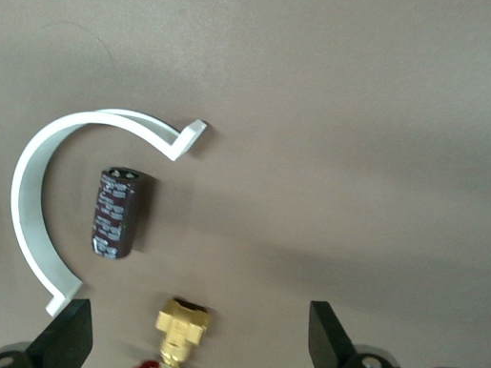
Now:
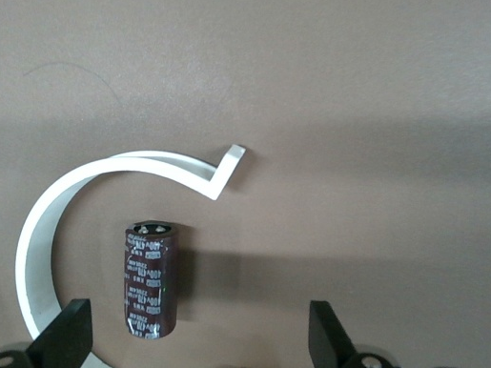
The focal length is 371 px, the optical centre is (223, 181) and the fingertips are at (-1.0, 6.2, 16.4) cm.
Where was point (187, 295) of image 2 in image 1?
[142, 231]
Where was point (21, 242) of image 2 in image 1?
[19, 164]
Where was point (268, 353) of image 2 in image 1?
[199, 288]
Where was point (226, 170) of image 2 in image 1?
[185, 139]
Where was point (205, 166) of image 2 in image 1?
[173, 132]
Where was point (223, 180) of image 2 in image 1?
[182, 147]
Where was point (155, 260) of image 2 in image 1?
[121, 199]
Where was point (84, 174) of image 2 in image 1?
[77, 121]
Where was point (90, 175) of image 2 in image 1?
[81, 123]
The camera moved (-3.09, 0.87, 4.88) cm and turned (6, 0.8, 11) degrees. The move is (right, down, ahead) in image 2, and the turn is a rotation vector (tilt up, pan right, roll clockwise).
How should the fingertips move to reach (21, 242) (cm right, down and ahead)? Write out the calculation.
In image 1: (19, 164)
Lens distortion: small
With the camera's turn undone = (19, 164) rotated by (-6, -0.8, -11) degrees = (15, 243)
Disparity in x = 15 - 21 = -6 px, too small to triangulate
Depth ≈ 21.5 cm
Right of the camera = (x - centre x) * depth / focal length = (21 - 223) * 21.5 / 371 = -11.7 cm
Down from the camera = (y - centre y) * depth / focal length = (242 - 181) * 21.5 / 371 = 3.5 cm
Offset = (right, down, depth) - fingertips = (-11.7, 3.5, 21.5) - (-1.0, 6.2, 16.4) = (-10.7, -2.7, 5.1) cm
Between the fingers? no
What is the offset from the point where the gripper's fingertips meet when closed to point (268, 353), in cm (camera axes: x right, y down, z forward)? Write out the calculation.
In image 1: (199, 288)
Lens distortion: small
With the camera's turn undone = (199, 288) rotated by (-6, -0.8, -11) degrees = (218, 335)
Disparity in x = 218 - 268 = -50 px
Pixels from centre = 218 - 223 = -5 px
Depth = (focal length * move right - pixels from centre * move ahead) / disparity = (371 * (-3.09) - (-5) * 4.88) / (-50) = (-1146.39 - (-24.4)) / (-50) = -1121.99 / (-50) = 22.4 cm
Right of the camera = (x - centre x) * depth / focal length = (268 - 223) * 22.4 / 371 = 2.7 cm
Down from the camera = (y - centre y) * depth / focal length = (353 - 181) * 22.4 / 371 = 10.4 cm
Offset = (right, down, depth) - fingertips = (2.7, 10.4, 22.4) - (-1.0, 6.2, 16.4) = (3.7, 4.2, 6.0) cm
Between the fingers? no
